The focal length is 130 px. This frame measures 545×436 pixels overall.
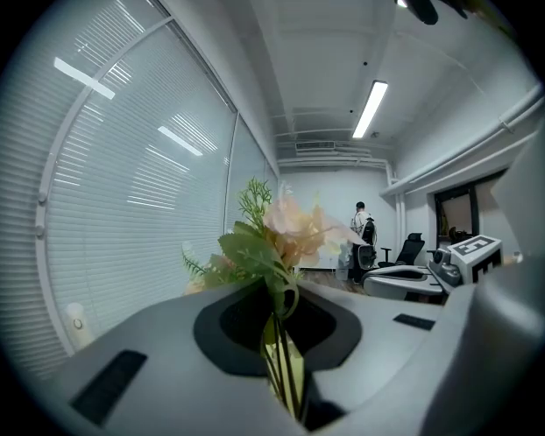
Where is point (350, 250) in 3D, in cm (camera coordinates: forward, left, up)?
(250.6, -162.6, -69.7)

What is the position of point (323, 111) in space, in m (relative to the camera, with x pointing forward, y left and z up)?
(2.038, -0.994, 2.062)

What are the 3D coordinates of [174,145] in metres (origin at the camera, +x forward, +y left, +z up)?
(0.565, 0.531, 0.391)

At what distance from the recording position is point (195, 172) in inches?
29.59

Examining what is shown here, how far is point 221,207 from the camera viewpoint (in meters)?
1.048

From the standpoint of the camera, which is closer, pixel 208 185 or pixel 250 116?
pixel 208 185

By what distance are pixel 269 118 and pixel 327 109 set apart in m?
1.149

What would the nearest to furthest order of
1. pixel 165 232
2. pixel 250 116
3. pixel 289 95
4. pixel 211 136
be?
pixel 165 232 < pixel 211 136 < pixel 250 116 < pixel 289 95

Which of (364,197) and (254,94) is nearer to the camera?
(254,94)

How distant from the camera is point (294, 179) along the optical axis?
330.3 cm

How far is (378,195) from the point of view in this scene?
280.4cm

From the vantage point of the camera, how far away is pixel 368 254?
2.207m

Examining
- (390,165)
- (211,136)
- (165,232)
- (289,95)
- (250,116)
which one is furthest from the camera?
(390,165)

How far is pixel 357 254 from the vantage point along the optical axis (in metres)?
2.291

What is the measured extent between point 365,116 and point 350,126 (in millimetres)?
1043

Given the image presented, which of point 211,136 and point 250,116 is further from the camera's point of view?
point 250,116

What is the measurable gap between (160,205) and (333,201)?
3.274 m

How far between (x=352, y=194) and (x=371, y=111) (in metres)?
2.002

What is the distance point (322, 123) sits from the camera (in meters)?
2.389

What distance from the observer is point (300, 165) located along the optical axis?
307.4cm

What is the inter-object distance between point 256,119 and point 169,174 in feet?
5.339

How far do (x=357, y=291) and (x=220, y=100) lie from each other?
10.613 ft

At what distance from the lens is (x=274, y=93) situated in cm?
179.7
